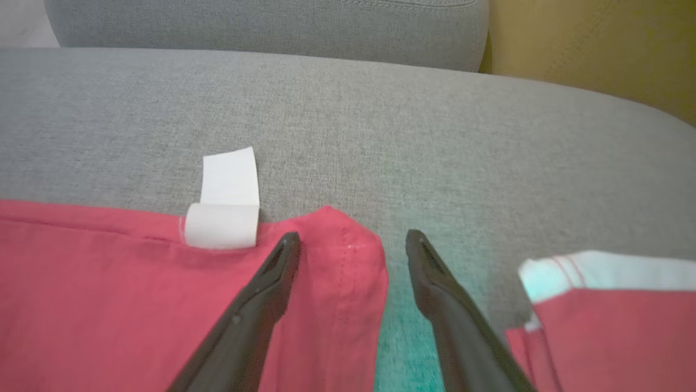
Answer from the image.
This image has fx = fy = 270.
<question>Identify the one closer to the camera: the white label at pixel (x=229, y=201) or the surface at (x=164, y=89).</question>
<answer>the white label at pixel (x=229, y=201)</answer>
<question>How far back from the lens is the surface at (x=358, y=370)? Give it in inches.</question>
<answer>3.7 inches</answer>
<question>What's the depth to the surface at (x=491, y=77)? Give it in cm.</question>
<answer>20.4 centimetres</answer>
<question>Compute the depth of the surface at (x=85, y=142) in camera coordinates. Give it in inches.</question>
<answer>5.3 inches</answer>
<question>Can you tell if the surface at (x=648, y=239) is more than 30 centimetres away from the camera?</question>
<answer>nope</answer>
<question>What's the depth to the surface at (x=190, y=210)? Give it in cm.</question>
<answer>11.0 centimetres</answer>
